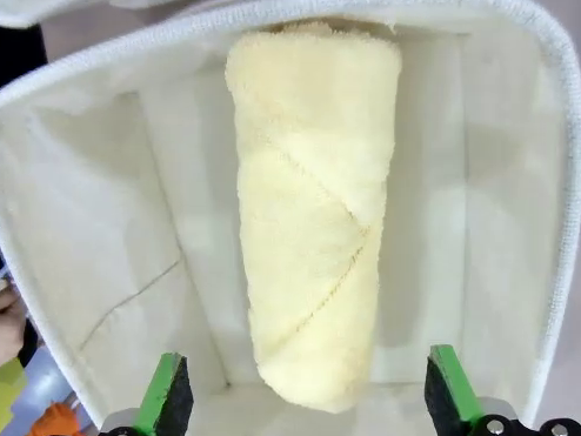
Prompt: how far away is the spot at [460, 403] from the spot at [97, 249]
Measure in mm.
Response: 191 mm

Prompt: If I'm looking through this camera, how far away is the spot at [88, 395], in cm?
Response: 18.8 cm

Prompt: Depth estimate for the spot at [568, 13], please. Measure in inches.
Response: 7.6 in

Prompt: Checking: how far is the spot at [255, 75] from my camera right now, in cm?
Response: 17.6 cm

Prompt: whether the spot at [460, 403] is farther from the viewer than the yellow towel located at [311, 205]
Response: No

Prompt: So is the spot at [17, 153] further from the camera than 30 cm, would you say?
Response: No

